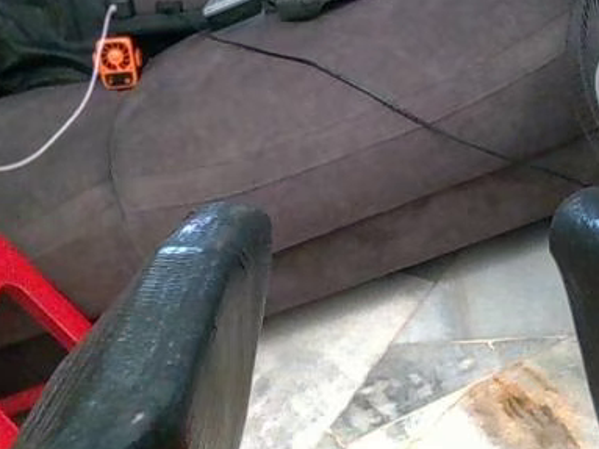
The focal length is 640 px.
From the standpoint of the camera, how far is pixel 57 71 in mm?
1084

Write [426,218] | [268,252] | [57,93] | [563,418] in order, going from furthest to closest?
[57,93], [426,218], [563,418], [268,252]

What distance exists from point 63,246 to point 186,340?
32.07 inches

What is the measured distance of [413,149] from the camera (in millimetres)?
795

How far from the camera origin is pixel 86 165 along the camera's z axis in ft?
2.783

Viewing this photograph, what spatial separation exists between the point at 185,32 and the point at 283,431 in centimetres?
64.7

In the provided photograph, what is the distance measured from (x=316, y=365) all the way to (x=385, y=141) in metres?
0.367

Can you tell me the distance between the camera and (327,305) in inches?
41.41

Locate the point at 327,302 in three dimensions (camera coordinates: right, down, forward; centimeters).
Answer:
(4.7, 12.9, 105.8)

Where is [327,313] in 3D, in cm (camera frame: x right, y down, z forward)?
(4.6, 14.4, 103.9)

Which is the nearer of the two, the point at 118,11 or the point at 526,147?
the point at 526,147

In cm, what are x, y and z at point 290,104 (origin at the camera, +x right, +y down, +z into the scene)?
(-1.2, -15.2, 79.9)

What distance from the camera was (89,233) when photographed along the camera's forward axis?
0.825 m

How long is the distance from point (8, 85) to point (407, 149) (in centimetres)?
69.7

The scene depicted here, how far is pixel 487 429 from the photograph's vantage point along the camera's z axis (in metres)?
0.786

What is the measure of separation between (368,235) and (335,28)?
28.8cm

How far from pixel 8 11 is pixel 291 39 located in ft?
1.711

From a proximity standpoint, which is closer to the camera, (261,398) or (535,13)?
(535,13)

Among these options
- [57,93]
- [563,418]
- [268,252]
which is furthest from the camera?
[57,93]

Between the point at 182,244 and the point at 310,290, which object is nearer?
the point at 182,244

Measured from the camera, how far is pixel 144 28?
1050 mm

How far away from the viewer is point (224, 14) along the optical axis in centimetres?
95.1

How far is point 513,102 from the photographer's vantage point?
2.533 feet
